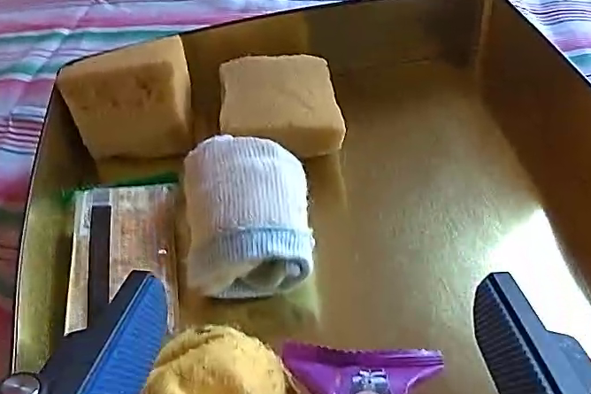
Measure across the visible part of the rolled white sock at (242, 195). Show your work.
Physical size ~ 7.4 cm
Endpoints: (237, 136), (251, 299)
Size in the image = sqrt((251 - 237)**2 + (299 - 136)**2) = 164 px
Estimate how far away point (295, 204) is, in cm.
22.7
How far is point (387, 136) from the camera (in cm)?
30.6
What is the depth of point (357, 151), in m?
0.298
